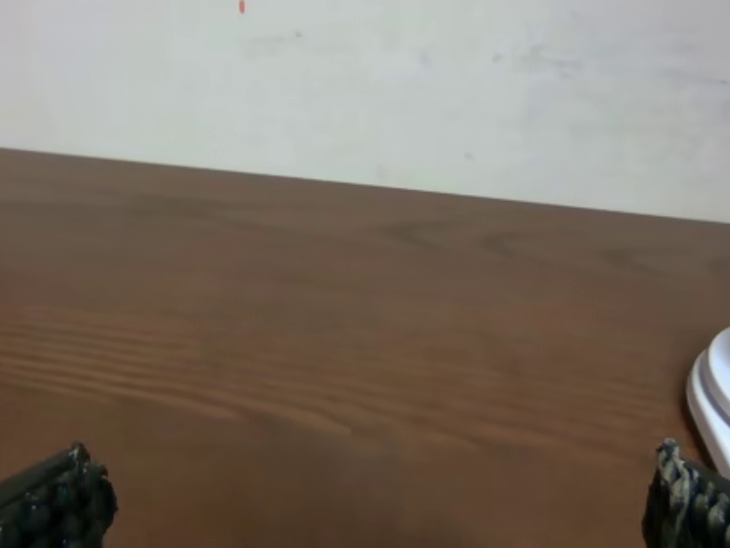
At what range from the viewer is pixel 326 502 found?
276mm

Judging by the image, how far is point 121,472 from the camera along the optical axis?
28.5cm

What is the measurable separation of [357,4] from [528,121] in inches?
7.71

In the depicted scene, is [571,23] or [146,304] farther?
[571,23]

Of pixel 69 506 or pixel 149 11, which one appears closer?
pixel 69 506

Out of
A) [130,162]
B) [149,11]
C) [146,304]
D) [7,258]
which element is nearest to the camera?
[146,304]

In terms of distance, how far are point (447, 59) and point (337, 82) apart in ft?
0.35

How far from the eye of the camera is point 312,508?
0.896 feet

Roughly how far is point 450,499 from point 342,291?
194 millimetres

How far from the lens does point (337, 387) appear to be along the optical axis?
34.6 centimetres

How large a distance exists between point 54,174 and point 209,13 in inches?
8.96

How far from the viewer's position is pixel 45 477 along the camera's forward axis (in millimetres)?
83

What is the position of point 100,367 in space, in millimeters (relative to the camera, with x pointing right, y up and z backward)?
(-160, -57, -351)

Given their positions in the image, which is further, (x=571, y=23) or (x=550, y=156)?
(x=550, y=156)

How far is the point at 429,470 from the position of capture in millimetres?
296

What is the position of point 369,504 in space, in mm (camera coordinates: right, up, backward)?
(2, -112, -276)

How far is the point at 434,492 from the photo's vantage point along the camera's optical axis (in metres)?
0.28

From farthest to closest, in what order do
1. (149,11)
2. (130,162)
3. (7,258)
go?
(130,162) → (149,11) → (7,258)

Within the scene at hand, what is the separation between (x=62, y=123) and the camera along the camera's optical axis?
2.044 feet

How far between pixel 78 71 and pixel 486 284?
462 millimetres

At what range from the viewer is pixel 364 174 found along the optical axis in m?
0.61

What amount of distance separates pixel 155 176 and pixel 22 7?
198mm

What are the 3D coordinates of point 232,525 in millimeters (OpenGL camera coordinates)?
(-60, -115, -263)
